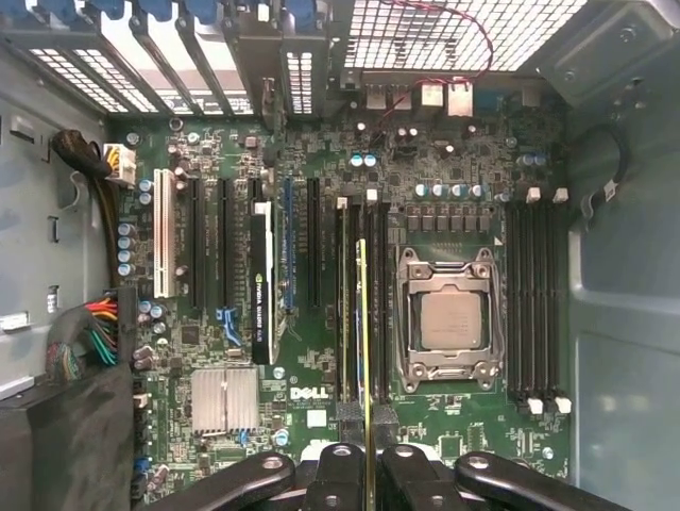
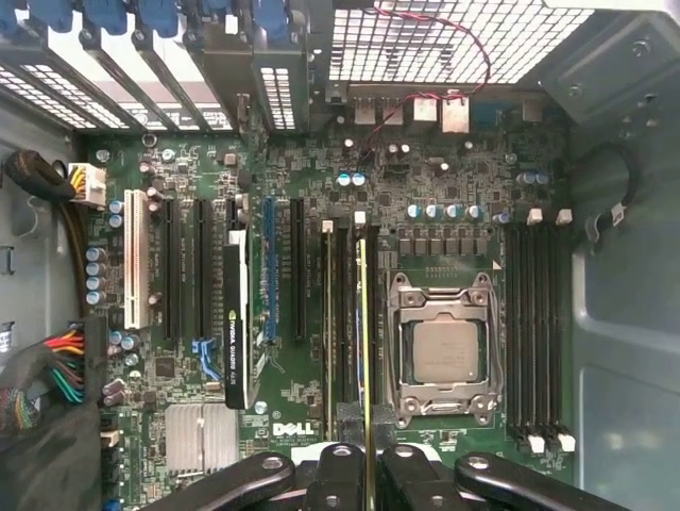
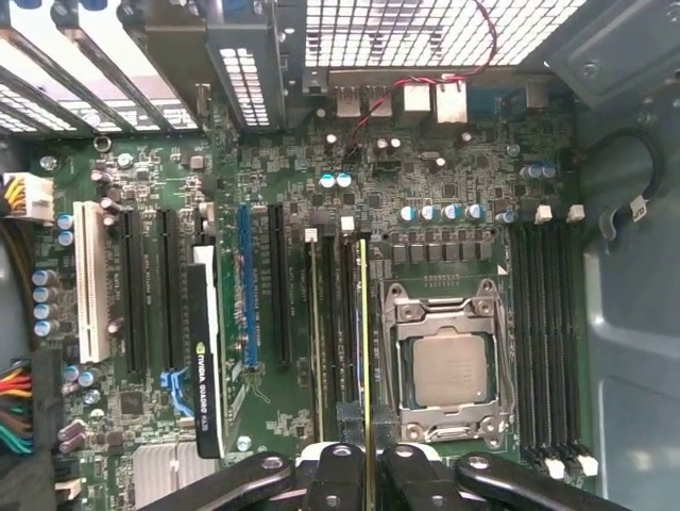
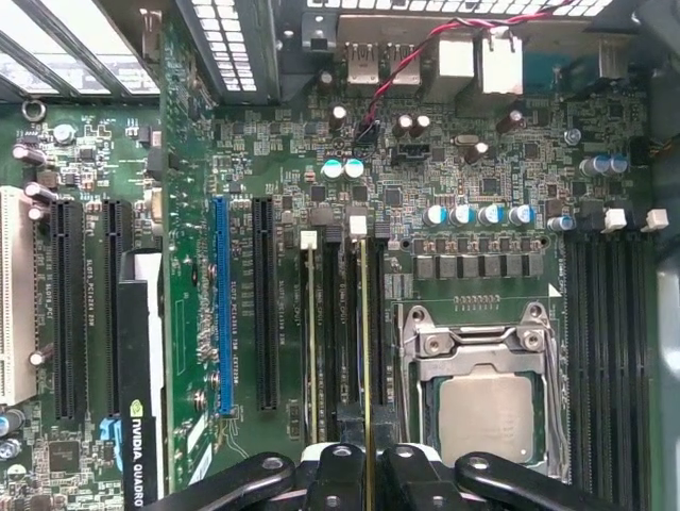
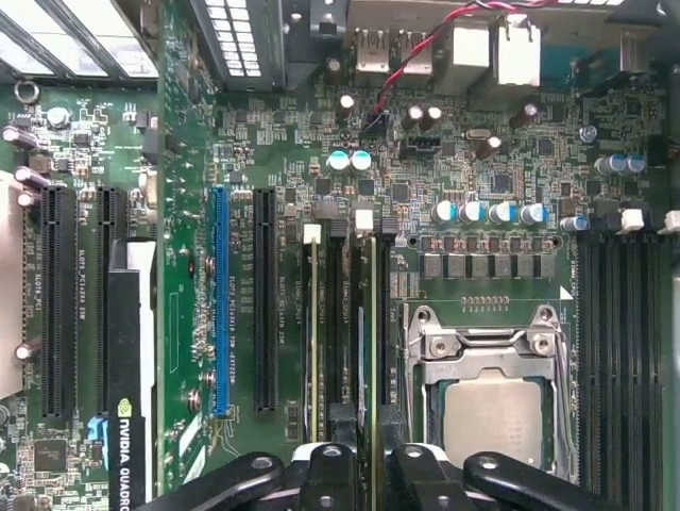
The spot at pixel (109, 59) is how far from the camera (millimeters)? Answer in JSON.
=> {"answer_mm": 153}
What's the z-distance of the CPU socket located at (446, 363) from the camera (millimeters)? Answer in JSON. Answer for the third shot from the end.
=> {"answer_mm": 245}
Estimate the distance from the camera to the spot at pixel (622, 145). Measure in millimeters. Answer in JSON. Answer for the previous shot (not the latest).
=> {"answer_mm": 201}
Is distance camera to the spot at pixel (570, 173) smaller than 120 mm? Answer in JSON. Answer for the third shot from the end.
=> {"answer": false}
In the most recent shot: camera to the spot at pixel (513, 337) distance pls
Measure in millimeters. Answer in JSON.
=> {"answer_mm": 182}
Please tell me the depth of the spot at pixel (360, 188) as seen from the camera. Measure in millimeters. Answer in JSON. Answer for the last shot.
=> {"answer_mm": 181}
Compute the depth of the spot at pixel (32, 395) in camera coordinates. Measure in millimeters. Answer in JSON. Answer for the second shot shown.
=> {"answer_mm": 215}
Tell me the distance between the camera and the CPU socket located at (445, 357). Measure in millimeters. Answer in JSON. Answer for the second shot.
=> {"answer_mm": 275}
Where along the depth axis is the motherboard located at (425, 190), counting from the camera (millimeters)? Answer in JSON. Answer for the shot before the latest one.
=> {"answer_mm": 192}
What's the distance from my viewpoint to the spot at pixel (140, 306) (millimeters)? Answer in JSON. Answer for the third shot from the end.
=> {"answer_mm": 233}
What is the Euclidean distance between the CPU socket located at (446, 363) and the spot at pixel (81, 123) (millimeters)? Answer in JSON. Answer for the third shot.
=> {"answer_mm": 237}
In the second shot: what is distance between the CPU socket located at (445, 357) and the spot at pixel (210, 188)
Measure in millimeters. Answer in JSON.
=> {"answer_mm": 190}
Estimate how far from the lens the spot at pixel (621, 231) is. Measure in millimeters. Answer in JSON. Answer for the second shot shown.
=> {"answer_mm": 247}
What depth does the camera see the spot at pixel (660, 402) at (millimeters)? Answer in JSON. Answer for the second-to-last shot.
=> {"answer_mm": 200}
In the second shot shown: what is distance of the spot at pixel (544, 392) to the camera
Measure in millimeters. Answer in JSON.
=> {"answer_mm": 284}
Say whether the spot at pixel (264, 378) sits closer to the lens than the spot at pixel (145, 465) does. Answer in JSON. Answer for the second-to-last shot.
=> {"answer": false}
